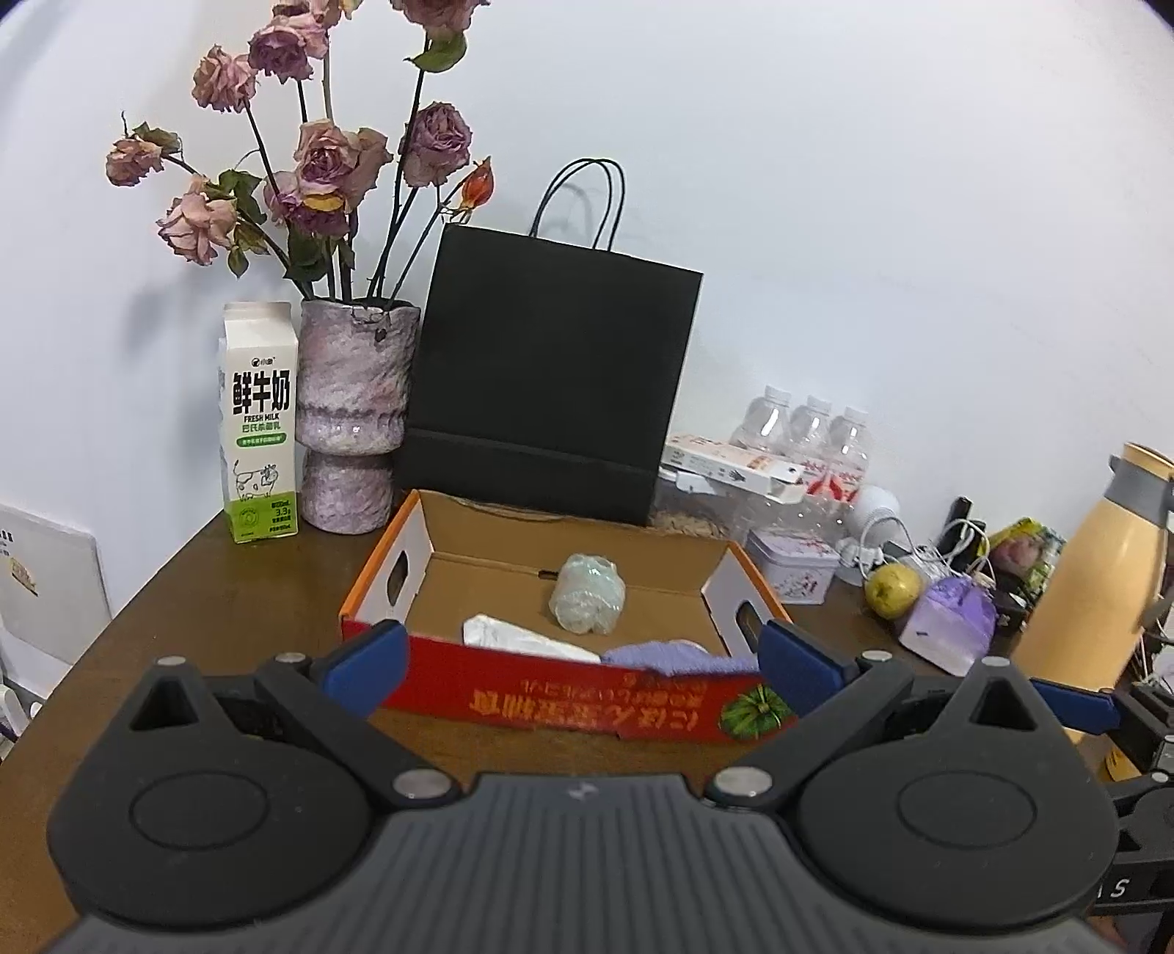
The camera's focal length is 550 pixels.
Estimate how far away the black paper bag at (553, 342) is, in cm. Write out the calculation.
Actual size: about 26.1 cm
Opposite edges: (521, 506), (572, 246)
Size in the image = sqrt((572 - 521)^2 + (506 - 246)^2) = 265 px
Depth = focal length * actual size / size in the image = 550 * 26.1 / 265 = 54.2 cm
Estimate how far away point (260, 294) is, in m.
0.55
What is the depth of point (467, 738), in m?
0.33
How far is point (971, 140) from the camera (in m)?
0.54
